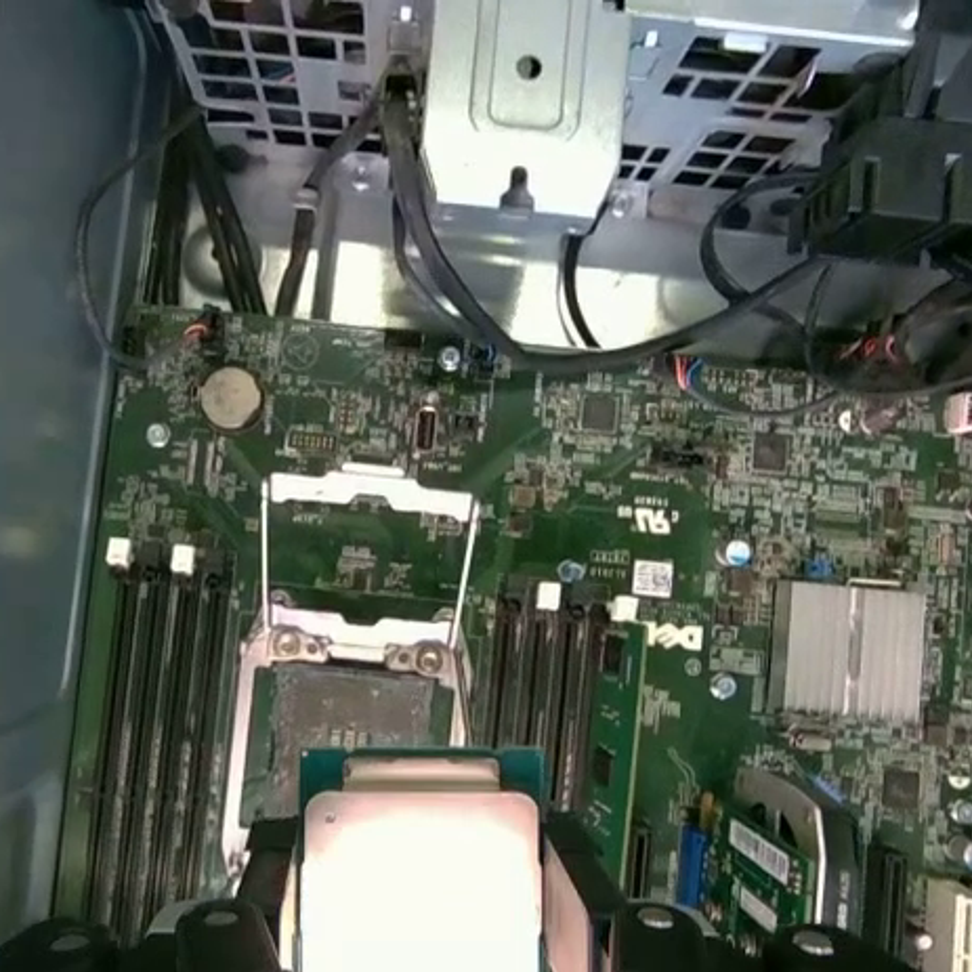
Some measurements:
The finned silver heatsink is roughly 0.05m across.
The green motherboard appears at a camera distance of 0.28m.
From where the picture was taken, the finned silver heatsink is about 0.26m away.
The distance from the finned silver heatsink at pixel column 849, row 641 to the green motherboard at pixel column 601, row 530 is 0.08m.
